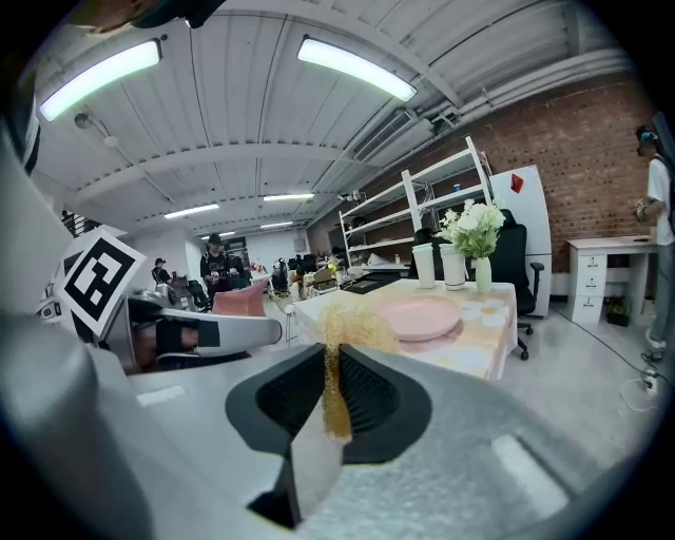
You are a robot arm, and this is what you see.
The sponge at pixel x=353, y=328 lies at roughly 0.11 m from the camera.
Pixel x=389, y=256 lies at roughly 3.20 m from the camera.
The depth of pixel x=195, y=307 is 3.62 m.
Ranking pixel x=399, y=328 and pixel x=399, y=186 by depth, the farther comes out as pixel x=399, y=186.
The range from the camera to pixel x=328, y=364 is 0.10 m.
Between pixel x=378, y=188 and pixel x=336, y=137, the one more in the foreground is pixel x=336, y=137.
